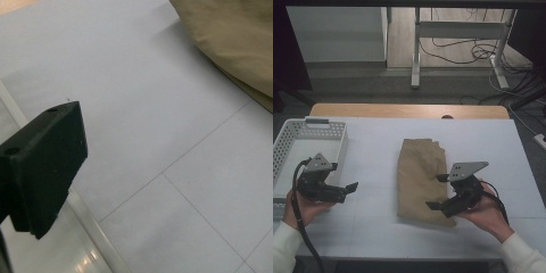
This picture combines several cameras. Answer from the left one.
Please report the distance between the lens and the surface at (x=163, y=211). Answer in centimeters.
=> 19.1 centimetres
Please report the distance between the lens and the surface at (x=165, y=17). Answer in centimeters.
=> 32.5 centimetres
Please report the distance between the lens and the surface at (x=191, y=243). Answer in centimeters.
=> 17.7 centimetres
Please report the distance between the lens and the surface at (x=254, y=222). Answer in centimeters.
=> 18.0 centimetres
